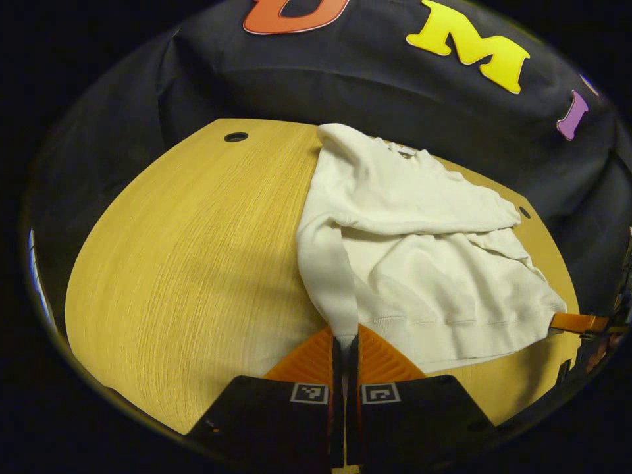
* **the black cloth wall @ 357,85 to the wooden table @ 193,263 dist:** 538mm
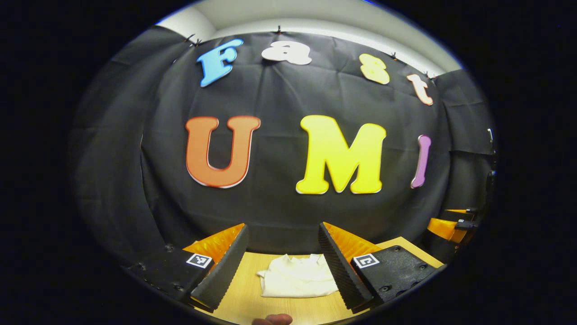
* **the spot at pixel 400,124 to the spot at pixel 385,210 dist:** 428mm
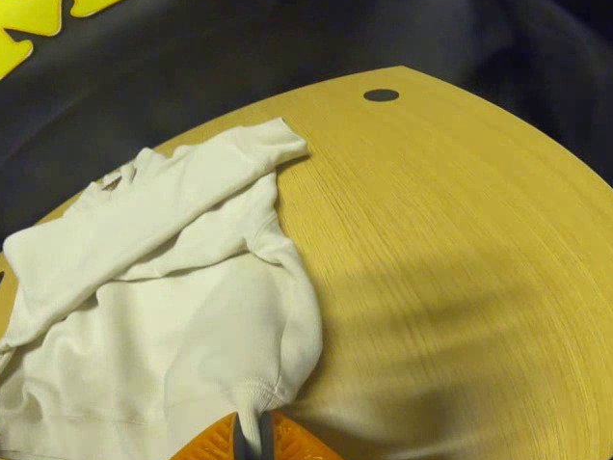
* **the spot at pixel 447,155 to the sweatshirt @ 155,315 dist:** 333mm
